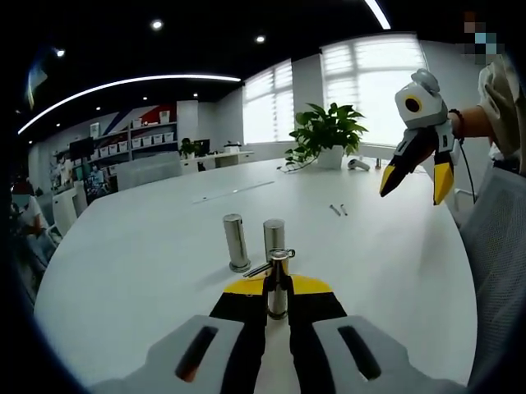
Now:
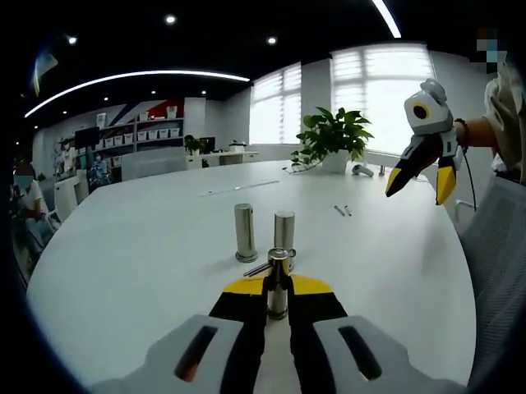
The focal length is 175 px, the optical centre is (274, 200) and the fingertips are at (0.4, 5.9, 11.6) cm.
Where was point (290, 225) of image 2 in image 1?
[280, 235]
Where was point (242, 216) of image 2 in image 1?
[231, 227]
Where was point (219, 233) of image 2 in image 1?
[213, 242]
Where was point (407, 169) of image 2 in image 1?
[401, 166]
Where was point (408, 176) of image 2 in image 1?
[402, 173]
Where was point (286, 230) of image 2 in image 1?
[276, 240]
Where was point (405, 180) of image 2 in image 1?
[400, 178]
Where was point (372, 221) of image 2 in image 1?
[369, 217]
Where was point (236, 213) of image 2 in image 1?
[225, 224]
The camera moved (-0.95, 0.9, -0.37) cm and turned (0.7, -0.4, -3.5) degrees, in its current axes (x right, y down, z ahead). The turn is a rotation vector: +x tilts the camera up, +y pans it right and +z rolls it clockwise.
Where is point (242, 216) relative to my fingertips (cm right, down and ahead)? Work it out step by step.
Same point in image 1: (231, 227)
Lens distortion: small
Corrected for the turn = (231, 227) rotated by (-0.7, 0.4, 3.5) degrees = (231, 227)
Parallax in x = 231 - 242 = -11 px
Pixels from centre = 231 - 274 = -43 px
Depth = (focal length * move right - pixels from centre * move ahead) / parallax = (175 * (-0.95) - (-43) * (-0.37)) / (-11) = (-166.25 - 15.91) / (-11) = -182.16 / (-11) = 16.6 cm
Right of the camera ≈ -3.2 cm
Down from the camera ≈ 1.5 cm
Offset = (right, down, depth) - fingertips = (-3.2, 1.5, 16.6) - (0.4, 5.9, 11.6) = (-3.6, -4.4, 5.0) cm
Between the fingers? no
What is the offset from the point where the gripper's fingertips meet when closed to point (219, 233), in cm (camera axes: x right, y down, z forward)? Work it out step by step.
Same point in image 1: (213, 242)
Lens distortion: small
Corrected for the turn = (213, 242) rotated by (-0.7, 0.4, 3.5) degrees = (212, 240)
Parallax in x = 212 - 219 = -7 px, too small to triangulate
Estimated depth ≈ 25.1 cm
Right of the camera ≈ -8.5 cm
Down from the camera ≈ 5.0 cm
Offset = (right, down, depth) - fingertips = (-8.5, 5.0, 25.1) - (0.4, 5.9, 11.6) = (-8.9, -0.9, 13.5) cm
Between the fingers? no
